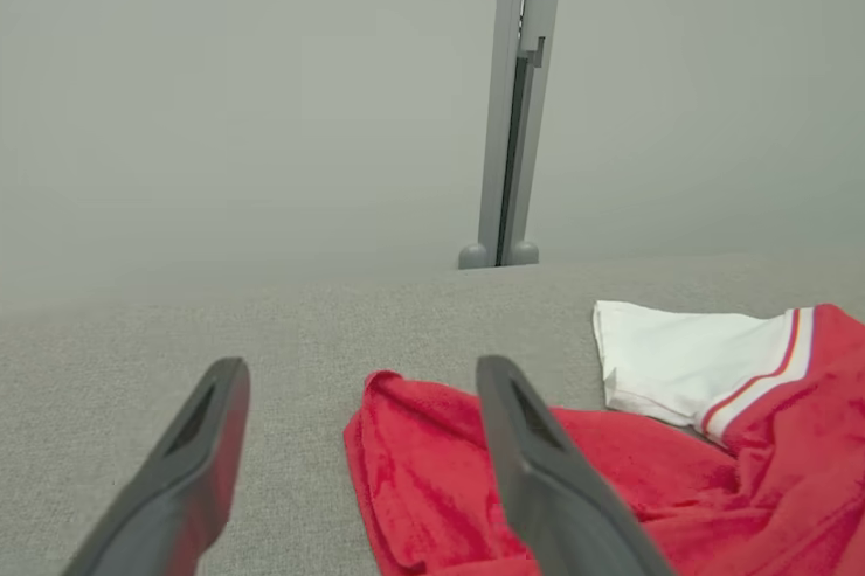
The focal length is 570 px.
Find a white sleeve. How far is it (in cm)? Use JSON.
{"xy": [680, 358], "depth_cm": 34.2}
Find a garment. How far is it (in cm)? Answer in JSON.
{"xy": [810, 542], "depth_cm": 20.9}
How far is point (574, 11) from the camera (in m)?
0.657
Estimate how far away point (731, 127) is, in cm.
75.0
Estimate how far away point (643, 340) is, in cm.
36.3
